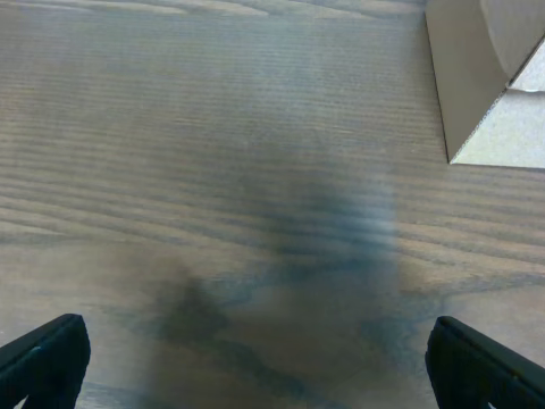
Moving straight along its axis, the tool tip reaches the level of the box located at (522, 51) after 8.0cm.
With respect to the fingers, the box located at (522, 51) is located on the right.
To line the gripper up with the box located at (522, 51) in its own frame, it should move 10.3cm to the right and 6.4cm up.
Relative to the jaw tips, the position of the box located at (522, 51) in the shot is higher.
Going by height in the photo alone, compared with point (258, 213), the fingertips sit lower.
